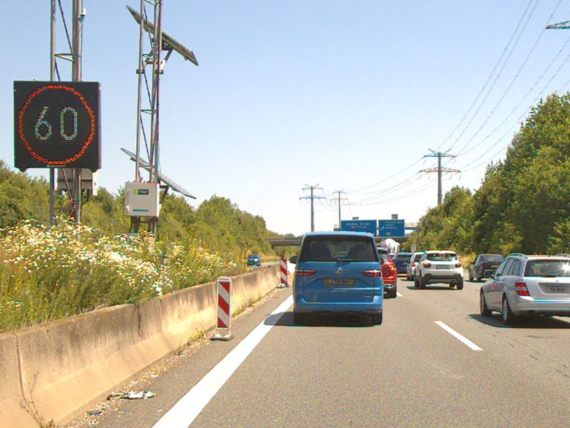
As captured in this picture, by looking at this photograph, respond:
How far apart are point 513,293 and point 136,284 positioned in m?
9.76

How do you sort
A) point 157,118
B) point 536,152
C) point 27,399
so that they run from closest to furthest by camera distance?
point 27,399 → point 157,118 → point 536,152

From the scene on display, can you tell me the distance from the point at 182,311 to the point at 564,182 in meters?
57.7

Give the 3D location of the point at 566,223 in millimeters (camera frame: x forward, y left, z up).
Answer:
(64986, -20044, -602)

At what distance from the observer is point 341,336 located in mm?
16460

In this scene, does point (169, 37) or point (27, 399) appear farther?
point (169, 37)

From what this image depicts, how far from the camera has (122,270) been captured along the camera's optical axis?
11.7 meters

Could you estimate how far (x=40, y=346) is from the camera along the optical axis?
26.3ft

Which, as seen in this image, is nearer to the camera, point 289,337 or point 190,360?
point 190,360

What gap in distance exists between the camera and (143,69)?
1796 centimetres

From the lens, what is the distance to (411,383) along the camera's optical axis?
10.8 meters

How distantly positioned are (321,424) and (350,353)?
573 cm

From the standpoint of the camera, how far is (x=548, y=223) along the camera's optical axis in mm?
68969

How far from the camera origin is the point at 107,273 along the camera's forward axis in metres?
11.2

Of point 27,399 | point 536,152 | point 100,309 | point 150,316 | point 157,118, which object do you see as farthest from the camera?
point 536,152

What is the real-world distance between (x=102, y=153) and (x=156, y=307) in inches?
84.4

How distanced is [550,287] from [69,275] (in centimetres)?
1119

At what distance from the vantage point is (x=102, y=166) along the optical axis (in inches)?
507

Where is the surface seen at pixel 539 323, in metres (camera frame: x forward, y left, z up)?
(19.40, -5.40, -2.22)

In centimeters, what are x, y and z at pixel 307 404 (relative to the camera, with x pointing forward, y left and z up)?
(922, -22, -180)

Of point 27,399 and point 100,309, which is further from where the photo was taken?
point 100,309

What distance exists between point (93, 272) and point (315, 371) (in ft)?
9.72

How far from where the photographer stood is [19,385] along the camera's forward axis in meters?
7.42
